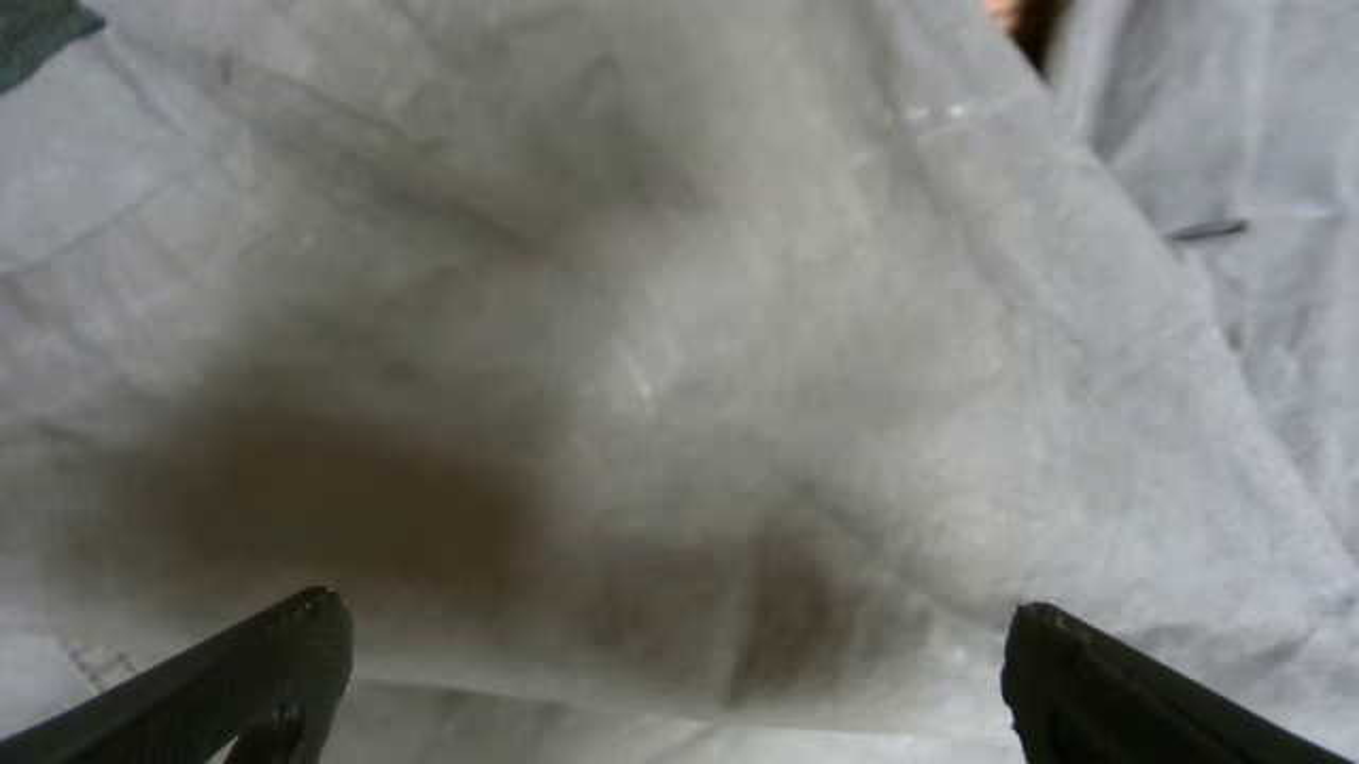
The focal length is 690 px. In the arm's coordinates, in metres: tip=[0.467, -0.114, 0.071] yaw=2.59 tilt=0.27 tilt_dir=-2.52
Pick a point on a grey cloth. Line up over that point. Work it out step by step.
Grey cloth: pixel (680, 383)
Spot straight below the gripper: (646, 457)
Error right in the picture ~ 0.009 m
Error up in the picture ~ 0.018 m
Picture right, in the arm's axes = (cos(yaw), sin(yaw)) = (cos(2.59), sin(2.59)) = (-0.852, 0.524)
Picture up, in the arm's axes = (-sin(yaw), cos(yaw)) = (-0.524, -0.852)
Move = error right * picture right + error up * picture up = 0.009 * (-0.852, 0.524) + 0.018 * (-0.524, -0.852) = (-0.017, -0.011) m
Target = tip + move = (0.467, -0.114) + (-0.017, -0.011) = (0.450, -0.125) m
Length of the move = sqrt((-0.017)**2 + (-0.011)**2) = 0.02025 m
Already lined up (within 0.02 m)? 0.02025 >= 0.02, so no
